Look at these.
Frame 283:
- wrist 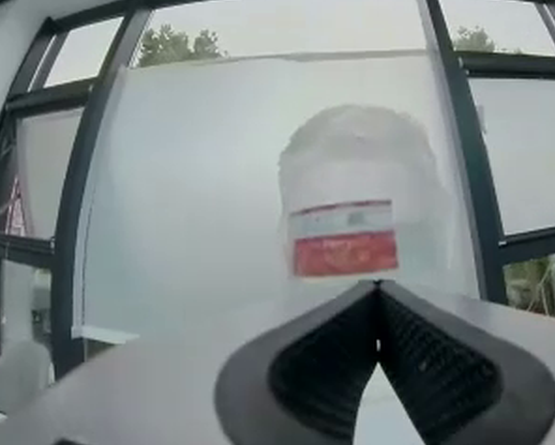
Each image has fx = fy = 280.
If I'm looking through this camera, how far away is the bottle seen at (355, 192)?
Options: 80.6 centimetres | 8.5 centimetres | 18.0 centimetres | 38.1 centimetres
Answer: 38.1 centimetres
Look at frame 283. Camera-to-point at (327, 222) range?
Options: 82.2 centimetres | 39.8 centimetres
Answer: 39.8 centimetres
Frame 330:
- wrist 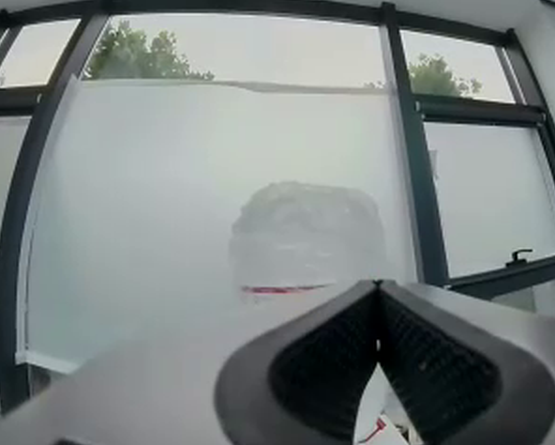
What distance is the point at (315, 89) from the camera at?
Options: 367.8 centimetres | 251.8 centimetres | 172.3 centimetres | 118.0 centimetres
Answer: 118.0 centimetres
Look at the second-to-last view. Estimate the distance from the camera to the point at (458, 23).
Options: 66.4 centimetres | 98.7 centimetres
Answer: 98.7 centimetres
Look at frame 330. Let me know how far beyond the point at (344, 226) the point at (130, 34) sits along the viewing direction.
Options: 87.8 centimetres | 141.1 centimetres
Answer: 87.8 centimetres
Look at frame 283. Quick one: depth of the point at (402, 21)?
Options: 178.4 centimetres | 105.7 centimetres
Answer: 105.7 centimetres
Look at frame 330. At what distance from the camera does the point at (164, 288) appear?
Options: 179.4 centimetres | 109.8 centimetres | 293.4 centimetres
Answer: 109.8 centimetres
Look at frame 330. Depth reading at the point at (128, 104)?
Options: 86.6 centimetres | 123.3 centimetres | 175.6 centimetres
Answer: 123.3 centimetres
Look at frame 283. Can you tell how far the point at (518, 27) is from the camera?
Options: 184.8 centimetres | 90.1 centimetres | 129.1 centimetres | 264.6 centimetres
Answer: 90.1 centimetres
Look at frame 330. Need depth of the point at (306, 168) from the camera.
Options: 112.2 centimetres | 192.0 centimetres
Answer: 112.2 centimetres
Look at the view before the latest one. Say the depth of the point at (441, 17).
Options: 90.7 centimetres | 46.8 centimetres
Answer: 90.7 centimetres
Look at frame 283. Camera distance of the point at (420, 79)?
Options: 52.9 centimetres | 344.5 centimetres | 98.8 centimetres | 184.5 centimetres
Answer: 98.8 centimetres
